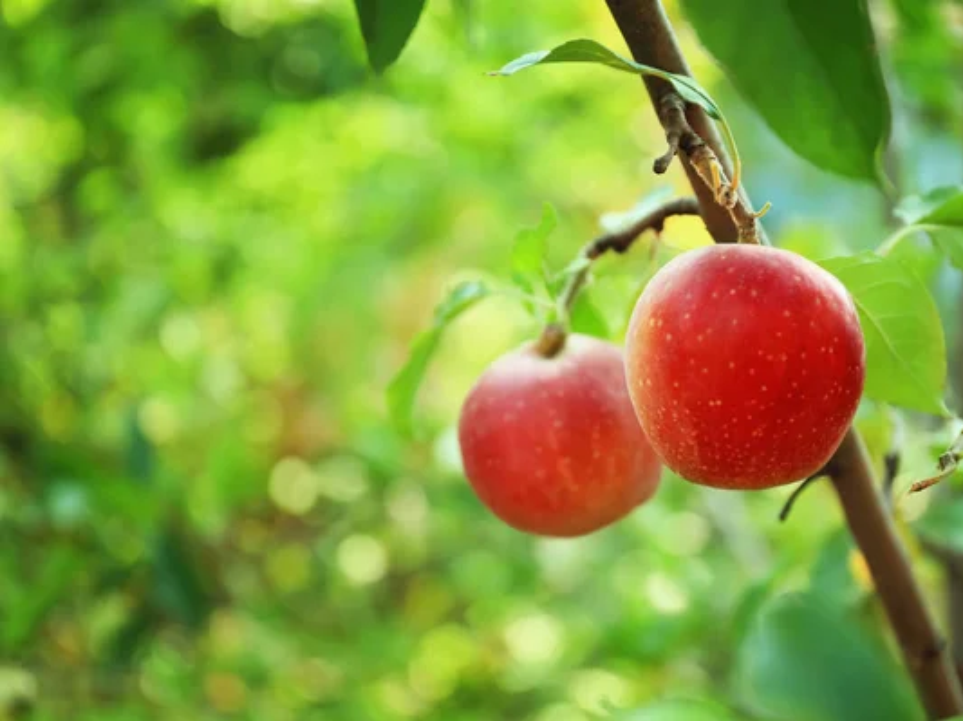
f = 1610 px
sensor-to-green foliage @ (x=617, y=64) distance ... 46.1 centimetres.
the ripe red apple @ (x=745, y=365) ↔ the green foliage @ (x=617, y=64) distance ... 9.6 centimetres.
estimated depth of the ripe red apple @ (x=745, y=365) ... 47.3 centimetres.
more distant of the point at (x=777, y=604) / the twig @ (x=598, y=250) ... The point at (x=777, y=604).
